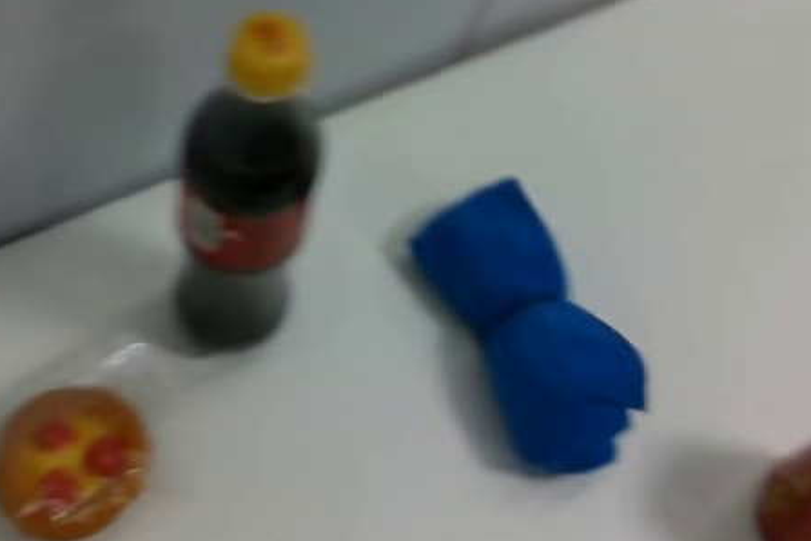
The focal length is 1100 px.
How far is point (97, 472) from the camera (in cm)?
47.6
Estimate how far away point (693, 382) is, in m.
0.607
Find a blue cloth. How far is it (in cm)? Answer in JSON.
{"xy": [568, 376], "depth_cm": 52.5}
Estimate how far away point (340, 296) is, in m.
0.593
